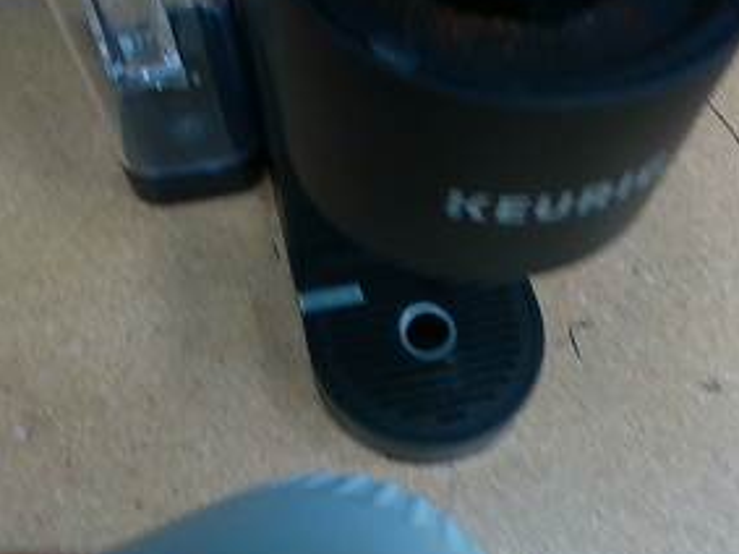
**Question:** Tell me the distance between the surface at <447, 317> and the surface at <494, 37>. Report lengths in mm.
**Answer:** The direct distance between the surface at <447, 317> and the surface at <494, 37> works out to 239 millimetres.

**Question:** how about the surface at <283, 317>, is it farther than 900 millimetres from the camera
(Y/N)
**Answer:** N.

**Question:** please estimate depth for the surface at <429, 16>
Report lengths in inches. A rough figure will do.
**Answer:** Measured from the camera, the surface at <429, 16> is 7 inches away.

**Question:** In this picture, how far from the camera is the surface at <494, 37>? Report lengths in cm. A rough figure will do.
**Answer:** In camera coordinates, the surface at <494, 37> has a depth of 17 centimetres.

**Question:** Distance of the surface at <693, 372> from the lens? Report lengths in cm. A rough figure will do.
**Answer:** The range from the camera to the surface at <693, 372> is 42 centimetres.

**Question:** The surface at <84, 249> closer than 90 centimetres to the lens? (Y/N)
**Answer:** Y.

